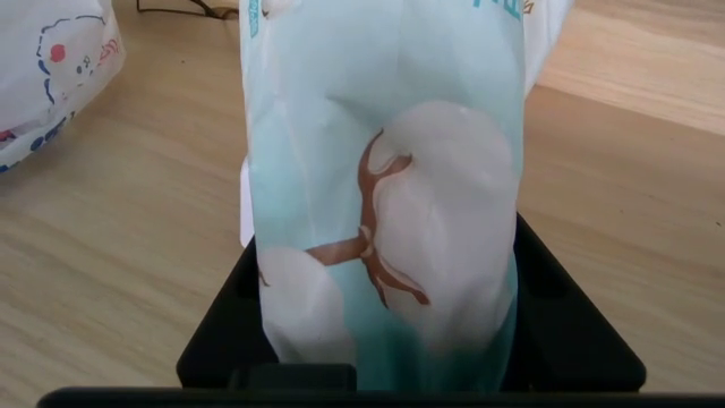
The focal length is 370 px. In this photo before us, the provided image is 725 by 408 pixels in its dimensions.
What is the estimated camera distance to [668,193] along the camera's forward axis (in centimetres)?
28.9

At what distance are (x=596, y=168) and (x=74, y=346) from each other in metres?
0.359

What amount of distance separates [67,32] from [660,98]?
0.508 m

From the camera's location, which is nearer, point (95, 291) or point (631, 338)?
point (95, 291)

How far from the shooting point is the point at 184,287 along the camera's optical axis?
0.176 meters

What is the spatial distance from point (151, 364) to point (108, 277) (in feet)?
0.168

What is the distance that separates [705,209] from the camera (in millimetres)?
278

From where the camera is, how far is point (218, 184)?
22.6cm

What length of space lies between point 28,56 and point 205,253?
15.5cm

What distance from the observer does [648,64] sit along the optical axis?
0.363m

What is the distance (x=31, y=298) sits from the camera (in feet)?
0.537

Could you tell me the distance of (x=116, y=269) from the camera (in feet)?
0.584

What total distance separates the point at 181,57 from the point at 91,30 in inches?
3.51

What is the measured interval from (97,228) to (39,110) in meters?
0.084

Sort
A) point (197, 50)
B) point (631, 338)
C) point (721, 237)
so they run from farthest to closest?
point (197, 50)
point (721, 237)
point (631, 338)

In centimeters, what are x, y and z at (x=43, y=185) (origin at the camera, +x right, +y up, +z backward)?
(-17.7, 1.1, -20.6)

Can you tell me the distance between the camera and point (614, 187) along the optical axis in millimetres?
289

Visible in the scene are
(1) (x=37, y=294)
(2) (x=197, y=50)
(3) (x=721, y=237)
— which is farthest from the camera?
(2) (x=197, y=50)

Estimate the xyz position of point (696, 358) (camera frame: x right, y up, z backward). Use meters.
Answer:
(0.181, -0.083, -0.199)

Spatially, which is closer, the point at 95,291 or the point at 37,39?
the point at 95,291

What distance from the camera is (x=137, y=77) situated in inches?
11.62

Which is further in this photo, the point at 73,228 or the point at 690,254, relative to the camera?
the point at 690,254

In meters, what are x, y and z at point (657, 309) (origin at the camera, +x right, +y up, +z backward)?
(0.176, -0.063, -0.218)
